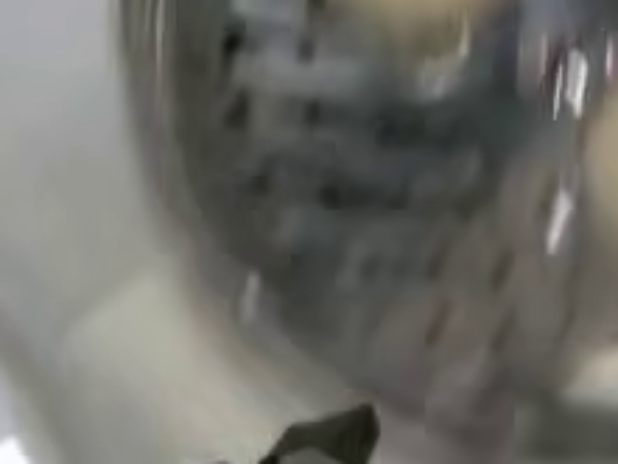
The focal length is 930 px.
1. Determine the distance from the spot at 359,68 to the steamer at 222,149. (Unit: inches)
2.1 in
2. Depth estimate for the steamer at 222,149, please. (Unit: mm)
325 mm
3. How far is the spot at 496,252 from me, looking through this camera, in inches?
13.3 in
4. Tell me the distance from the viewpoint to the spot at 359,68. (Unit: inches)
12.9 in
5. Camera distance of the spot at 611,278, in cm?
33.1 cm
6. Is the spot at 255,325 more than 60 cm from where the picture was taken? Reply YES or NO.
NO
